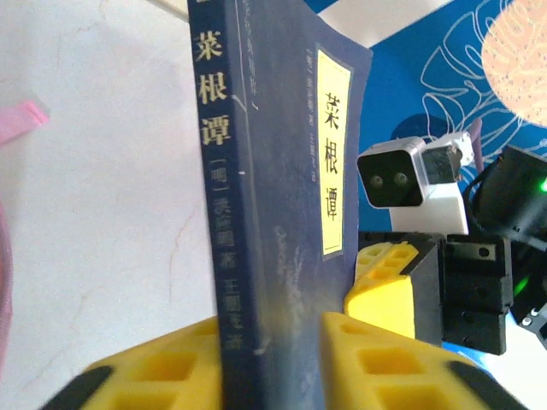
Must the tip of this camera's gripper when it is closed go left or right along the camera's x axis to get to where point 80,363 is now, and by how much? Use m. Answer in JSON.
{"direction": "left", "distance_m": 0.169}

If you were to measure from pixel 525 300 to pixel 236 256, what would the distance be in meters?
0.28

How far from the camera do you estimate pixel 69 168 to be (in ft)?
1.13

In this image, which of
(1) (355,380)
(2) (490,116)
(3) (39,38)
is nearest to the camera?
(1) (355,380)

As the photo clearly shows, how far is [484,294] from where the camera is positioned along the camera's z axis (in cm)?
19.5

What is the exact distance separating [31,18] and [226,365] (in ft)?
1.53

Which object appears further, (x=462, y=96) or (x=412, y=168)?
(x=462, y=96)

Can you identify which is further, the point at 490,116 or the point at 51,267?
the point at 490,116

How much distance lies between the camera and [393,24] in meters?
0.60

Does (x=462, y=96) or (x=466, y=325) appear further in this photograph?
(x=462, y=96)

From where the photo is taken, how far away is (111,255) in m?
0.35

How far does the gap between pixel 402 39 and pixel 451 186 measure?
0.50m

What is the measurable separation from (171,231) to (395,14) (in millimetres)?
543

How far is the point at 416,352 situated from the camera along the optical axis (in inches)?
2.66

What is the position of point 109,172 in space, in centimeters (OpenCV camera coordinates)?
(-18.9, -3.6, 38.6)

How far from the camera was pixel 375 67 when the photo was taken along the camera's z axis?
627mm

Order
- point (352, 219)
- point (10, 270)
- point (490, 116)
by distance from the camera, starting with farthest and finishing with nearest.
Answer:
point (490, 116)
point (10, 270)
point (352, 219)

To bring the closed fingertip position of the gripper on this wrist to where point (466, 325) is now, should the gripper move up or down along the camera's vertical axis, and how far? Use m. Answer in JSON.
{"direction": "down", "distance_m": 0.038}

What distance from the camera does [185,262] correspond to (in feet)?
1.44

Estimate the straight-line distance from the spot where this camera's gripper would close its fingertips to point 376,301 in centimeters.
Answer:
9.3

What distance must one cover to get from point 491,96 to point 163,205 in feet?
1.80

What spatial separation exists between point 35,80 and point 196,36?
1.260 feet

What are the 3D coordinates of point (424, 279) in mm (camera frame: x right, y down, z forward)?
(82, 41, 182)

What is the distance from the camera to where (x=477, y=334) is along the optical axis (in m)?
0.19

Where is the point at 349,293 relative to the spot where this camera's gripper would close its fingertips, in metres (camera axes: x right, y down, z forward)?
(0.038, 0.011, 0.080)

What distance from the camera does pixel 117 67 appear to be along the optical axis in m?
0.46

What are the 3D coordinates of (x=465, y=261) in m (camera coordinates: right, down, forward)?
(0.118, 0.035, 0.206)
